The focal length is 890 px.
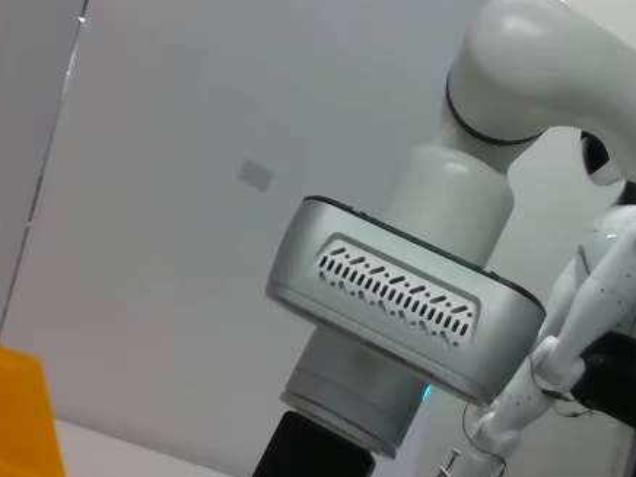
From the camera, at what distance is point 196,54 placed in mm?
805

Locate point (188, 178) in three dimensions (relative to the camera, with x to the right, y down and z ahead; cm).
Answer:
(-11.8, -5.5, 80.8)

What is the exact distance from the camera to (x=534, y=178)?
2346mm

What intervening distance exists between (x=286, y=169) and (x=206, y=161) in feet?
0.244

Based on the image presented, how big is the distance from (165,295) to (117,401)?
4.21 inches

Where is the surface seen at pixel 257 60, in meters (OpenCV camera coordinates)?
(-0.055, -0.161, 0.799)

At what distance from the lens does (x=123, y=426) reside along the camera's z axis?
2.674 ft

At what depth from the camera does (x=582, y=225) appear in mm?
2344

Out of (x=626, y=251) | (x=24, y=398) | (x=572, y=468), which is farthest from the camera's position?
(x=572, y=468)

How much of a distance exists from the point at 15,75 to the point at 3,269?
179 mm

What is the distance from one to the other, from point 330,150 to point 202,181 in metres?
0.121

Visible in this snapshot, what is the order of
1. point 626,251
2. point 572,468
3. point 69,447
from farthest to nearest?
point 572,468 → point 626,251 → point 69,447

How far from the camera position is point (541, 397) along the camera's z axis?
1.809 metres

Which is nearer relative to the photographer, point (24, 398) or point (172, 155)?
point (24, 398)

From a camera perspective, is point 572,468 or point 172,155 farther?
point 572,468

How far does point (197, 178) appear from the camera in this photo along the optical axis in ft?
2.647

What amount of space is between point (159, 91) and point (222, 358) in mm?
250

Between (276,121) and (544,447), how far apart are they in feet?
6.202

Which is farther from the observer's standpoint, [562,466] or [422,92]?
[562,466]

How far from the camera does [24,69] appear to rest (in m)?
0.780

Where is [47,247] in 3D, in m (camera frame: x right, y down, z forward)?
(-0.251, 0.008, 0.825)

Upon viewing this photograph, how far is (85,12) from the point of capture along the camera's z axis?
814mm

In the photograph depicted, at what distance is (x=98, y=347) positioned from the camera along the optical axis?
32.26 inches
